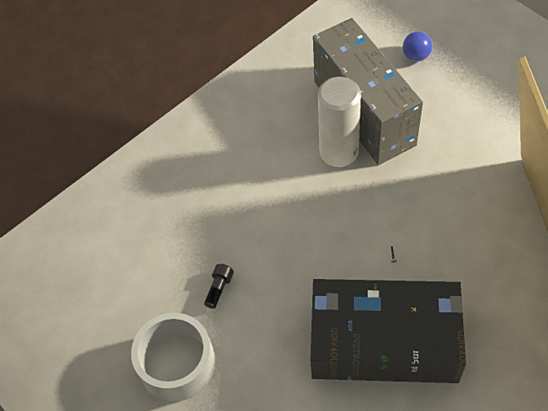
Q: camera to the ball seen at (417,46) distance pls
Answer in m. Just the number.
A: 1.176
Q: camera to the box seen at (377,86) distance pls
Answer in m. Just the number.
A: 1.067
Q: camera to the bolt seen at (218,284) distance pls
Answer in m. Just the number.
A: 1.025
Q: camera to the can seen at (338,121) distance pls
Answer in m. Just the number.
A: 1.030
